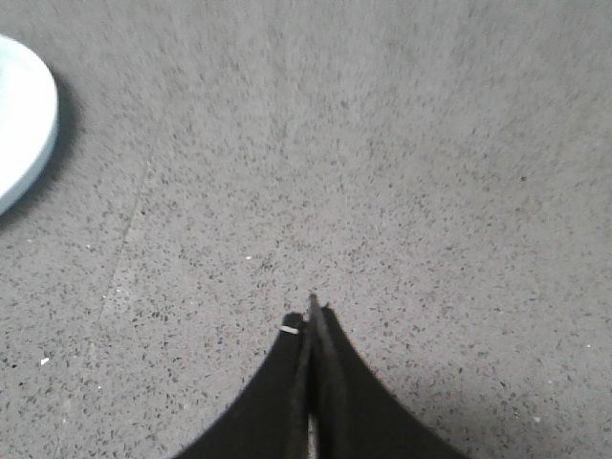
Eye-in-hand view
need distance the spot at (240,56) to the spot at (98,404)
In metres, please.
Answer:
0.253 metres
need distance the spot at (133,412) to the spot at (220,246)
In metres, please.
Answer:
0.094 metres
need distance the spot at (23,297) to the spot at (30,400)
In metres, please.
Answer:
0.055 metres
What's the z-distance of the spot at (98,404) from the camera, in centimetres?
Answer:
22.5 centimetres
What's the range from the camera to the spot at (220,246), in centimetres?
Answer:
27.0 centimetres
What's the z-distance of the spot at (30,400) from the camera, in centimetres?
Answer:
22.6 centimetres
